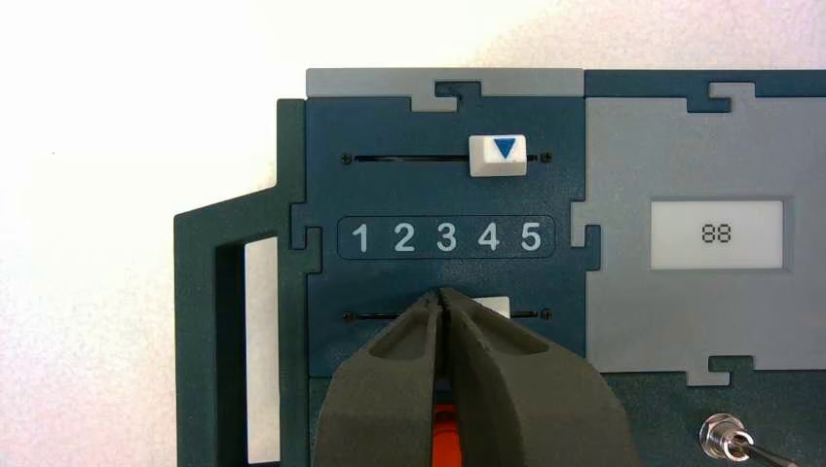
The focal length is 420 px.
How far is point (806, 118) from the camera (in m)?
0.153
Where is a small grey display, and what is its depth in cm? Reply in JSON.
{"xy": [717, 235], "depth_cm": 15.4}
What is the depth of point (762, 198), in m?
0.154
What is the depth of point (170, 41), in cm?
23.6
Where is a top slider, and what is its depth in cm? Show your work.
Position in the image: (498, 156)
Opposite edges: (470, 156), (526, 155)
Span in pixels = √((526 - 470)² + (156 - 155)²) = 56 px
Real span ≈ 1.8 cm
Depth = focal length · real span / span in pixels = 420 · 1.8 / 56 = 13.5 cm
